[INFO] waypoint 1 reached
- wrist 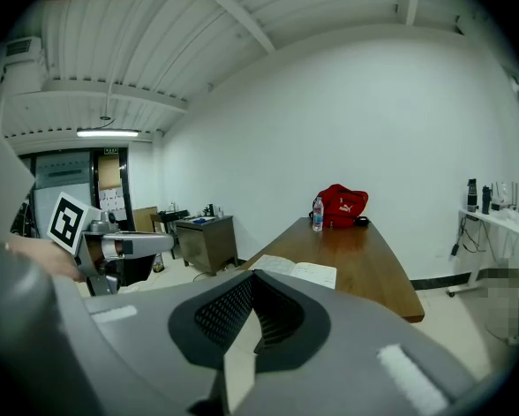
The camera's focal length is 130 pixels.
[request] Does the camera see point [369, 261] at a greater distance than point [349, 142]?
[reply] no
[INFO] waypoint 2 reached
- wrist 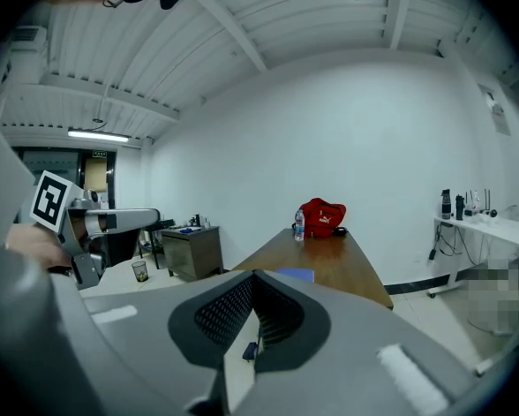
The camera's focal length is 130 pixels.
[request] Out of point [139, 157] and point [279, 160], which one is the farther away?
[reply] point [139, 157]
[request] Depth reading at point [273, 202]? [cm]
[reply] 135 cm
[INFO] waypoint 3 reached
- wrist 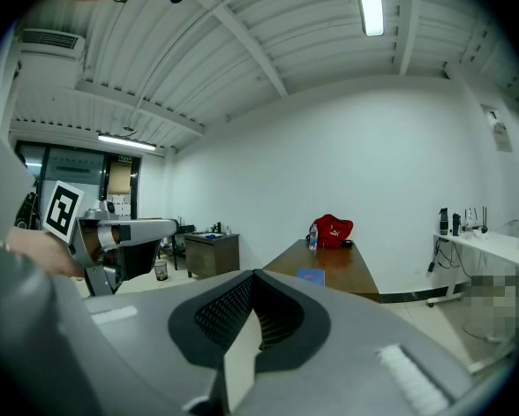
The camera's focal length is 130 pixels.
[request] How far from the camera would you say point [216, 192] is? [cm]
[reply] 217 cm
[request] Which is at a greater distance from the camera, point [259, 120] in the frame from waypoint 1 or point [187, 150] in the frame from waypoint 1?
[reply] point [187, 150] in the frame from waypoint 1
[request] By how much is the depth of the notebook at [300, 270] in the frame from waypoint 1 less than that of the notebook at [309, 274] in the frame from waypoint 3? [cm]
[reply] 19 cm
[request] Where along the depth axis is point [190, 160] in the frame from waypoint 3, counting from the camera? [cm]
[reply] 266 cm
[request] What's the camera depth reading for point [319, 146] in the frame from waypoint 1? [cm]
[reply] 103 cm
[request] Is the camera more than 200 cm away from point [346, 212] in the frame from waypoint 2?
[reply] no
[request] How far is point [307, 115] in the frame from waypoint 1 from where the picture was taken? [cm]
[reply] 103 cm
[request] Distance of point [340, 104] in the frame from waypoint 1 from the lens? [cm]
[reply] 86 cm
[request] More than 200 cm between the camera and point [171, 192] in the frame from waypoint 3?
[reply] yes
